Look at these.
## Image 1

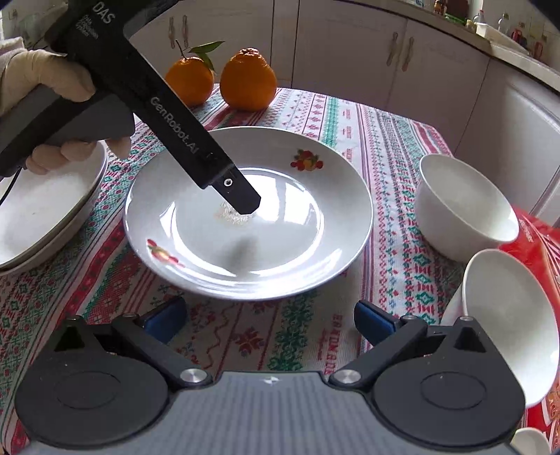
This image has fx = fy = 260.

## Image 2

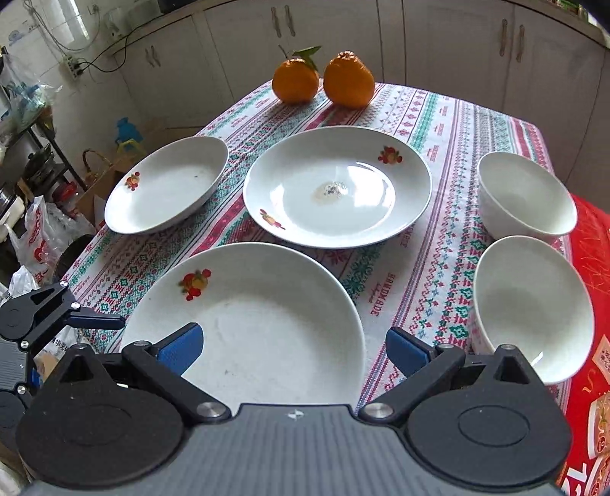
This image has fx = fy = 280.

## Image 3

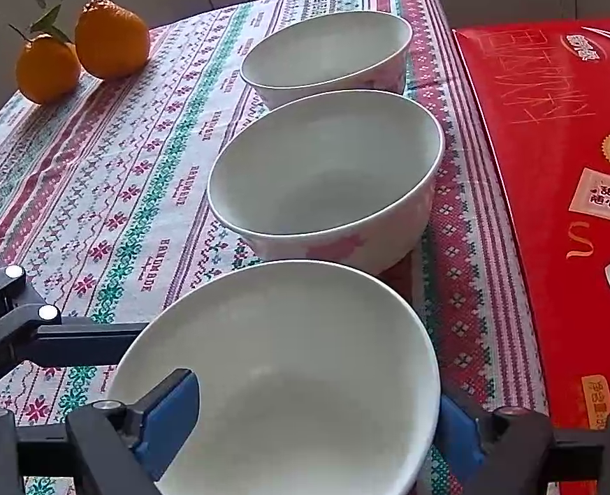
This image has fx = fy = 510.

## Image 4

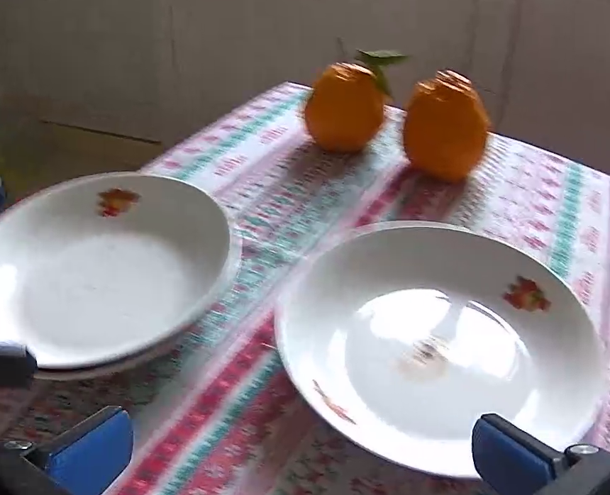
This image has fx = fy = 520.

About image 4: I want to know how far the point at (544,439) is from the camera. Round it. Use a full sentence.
Along the camera's viewing axis, the point at (544,439) is 23 centimeters out.
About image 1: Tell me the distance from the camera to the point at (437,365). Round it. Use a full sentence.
Judging by eye, the point at (437,365) is 5 centimeters from the camera.
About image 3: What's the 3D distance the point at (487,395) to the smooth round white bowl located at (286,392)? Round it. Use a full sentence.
Measured in 3D, the distance from the point at (487,395) to the smooth round white bowl located at (286,392) is 8 centimeters.
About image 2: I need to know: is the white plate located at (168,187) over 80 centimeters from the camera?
No.
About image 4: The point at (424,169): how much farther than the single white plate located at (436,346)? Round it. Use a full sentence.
Taking the single white plate located at (436,346) as the reference, the point at (424,169) is farther away by 15 centimeters.
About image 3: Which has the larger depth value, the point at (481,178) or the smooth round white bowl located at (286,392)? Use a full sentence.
Between the point at (481,178) and the smooth round white bowl located at (286,392), the more distant from the lens is the point at (481,178).
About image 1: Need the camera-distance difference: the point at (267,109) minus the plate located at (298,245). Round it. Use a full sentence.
The distance from the camera to the point at (267,109) exceeds that to the plate located at (298,245) by 16 centimeters.
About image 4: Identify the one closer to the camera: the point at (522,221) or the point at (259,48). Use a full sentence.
Of the point at (522,221) and the point at (259,48), the one in front from the camera's view is the point at (522,221).
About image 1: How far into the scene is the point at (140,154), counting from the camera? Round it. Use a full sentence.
From where the picture was taken, the point at (140,154) is about 26 centimeters away.
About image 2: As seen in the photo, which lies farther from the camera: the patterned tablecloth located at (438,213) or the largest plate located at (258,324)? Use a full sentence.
Of the patterned tablecloth located at (438,213) and the largest plate located at (258,324), the one sitting further away is the patterned tablecloth.
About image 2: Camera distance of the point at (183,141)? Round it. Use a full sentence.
The camera's distance to the point at (183,141) comes out to 36 centimeters.
